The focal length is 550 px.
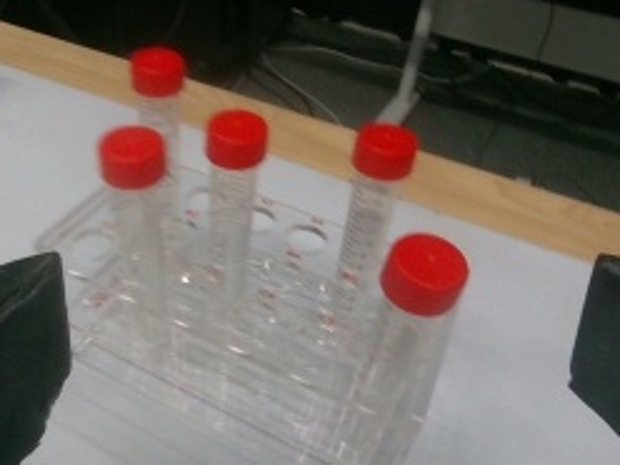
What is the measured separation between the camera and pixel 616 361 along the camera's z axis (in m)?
0.082

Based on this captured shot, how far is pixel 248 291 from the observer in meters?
0.202

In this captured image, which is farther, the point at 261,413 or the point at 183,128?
the point at 183,128

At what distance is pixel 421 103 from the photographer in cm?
178.1

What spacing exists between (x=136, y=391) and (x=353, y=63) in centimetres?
185.3

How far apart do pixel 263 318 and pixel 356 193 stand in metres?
0.055

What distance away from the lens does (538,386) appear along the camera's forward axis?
0.898ft

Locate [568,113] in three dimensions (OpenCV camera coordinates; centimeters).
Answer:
(83.2, -38.4, 184.1)

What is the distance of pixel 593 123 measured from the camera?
1.812 m

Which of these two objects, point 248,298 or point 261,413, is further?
point 261,413

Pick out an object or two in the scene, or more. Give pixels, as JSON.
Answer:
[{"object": "clear rack", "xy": [236, 383]}]

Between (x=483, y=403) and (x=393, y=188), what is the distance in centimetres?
13.2

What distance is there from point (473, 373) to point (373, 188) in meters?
0.135

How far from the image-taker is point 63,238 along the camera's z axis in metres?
0.205

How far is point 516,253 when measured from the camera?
34.5 cm

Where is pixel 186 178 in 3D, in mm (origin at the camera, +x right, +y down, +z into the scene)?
(-57, -24, 244)

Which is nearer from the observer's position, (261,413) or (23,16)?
(261,413)

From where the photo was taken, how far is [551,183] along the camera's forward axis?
152.1 centimetres
